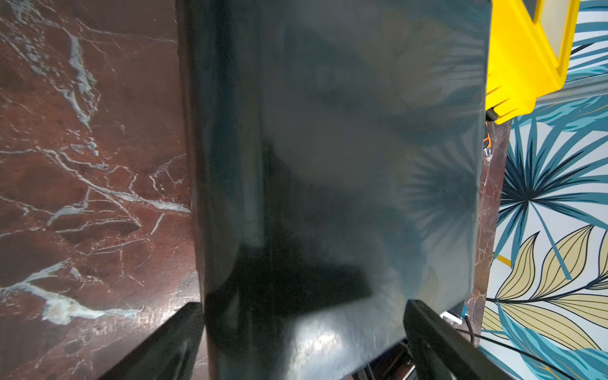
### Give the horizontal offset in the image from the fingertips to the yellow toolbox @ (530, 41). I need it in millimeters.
199 right

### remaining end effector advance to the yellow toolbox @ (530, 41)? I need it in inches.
6.2

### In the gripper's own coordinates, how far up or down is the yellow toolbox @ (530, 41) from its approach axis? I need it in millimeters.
112 up

